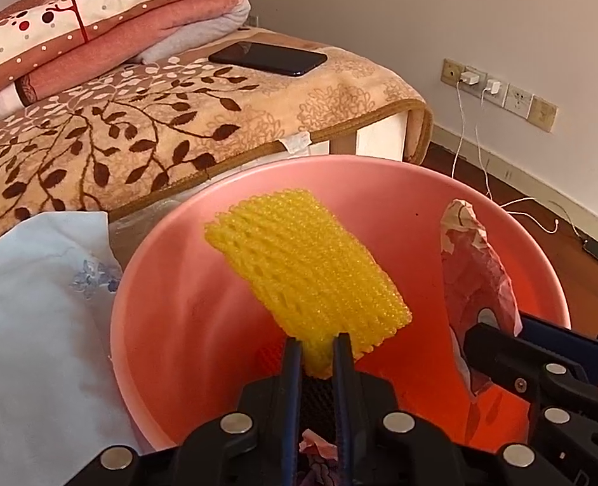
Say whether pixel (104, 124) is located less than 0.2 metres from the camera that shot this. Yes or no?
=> no
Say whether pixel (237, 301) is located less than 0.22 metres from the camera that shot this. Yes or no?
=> no
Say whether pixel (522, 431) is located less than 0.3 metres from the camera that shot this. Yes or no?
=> yes
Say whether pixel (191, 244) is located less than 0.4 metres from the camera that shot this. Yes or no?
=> yes
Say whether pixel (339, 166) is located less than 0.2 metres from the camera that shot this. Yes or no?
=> no
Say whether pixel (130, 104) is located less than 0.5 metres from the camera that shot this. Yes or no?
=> yes
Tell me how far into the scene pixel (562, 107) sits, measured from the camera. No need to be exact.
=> 0.90 metres
